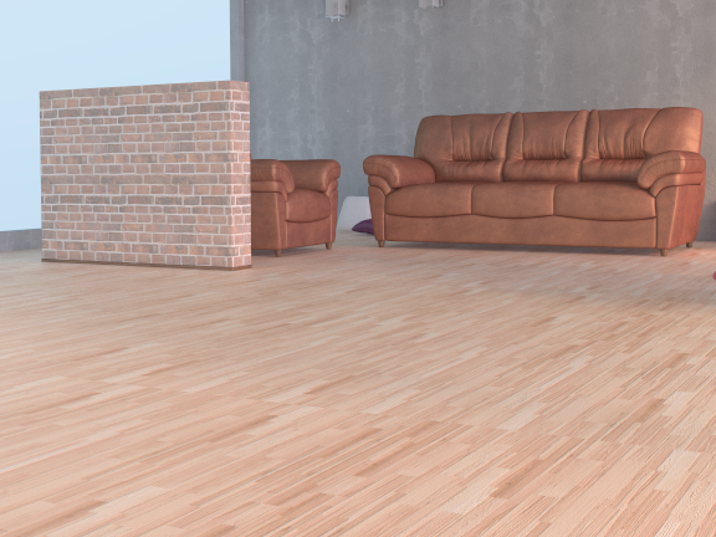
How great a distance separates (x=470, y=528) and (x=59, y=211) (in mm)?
5307

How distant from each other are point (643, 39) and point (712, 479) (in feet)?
23.0

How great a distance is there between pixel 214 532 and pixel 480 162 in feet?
21.6

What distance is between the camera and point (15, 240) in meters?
7.63

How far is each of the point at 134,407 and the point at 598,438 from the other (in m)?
1.07

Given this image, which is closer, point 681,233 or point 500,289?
point 500,289

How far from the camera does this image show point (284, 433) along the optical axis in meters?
2.40

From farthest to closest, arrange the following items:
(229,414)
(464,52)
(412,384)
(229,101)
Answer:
(464,52) > (229,101) > (412,384) > (229,414)

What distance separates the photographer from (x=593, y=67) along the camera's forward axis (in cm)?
878

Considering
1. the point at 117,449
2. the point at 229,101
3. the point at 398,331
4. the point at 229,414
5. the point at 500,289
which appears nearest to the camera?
the point at 117,449

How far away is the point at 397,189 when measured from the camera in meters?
7.75

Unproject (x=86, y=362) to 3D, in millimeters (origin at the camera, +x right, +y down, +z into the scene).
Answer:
(-806, 279, 3242)

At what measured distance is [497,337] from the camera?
374 centimetres

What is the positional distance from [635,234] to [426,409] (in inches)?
184

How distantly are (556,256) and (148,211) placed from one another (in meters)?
2.55

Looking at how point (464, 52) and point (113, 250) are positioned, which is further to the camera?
point (464, 52)

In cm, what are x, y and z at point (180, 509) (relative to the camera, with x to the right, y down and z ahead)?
(-30, 41, 187)

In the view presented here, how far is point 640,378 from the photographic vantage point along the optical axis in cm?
304

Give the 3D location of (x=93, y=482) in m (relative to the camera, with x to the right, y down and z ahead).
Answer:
(-0.48, 0.39, 2.01)

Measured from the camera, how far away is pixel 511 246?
309 inches

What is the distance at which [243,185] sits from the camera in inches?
243

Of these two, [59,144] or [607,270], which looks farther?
[59,144]

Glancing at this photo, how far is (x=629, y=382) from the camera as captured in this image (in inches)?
118
